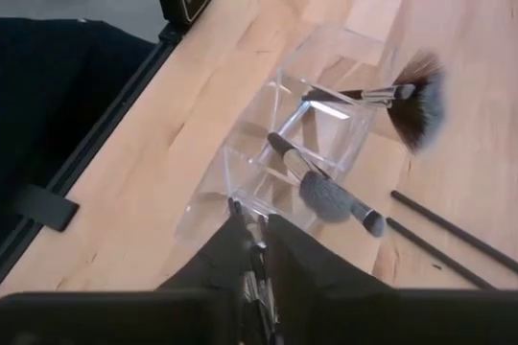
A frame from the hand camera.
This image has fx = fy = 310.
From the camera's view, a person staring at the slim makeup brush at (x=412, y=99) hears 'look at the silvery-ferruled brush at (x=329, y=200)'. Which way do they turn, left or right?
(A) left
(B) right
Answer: (A)
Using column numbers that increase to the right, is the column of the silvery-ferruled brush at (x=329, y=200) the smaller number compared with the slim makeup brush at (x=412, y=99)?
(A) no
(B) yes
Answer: (B)
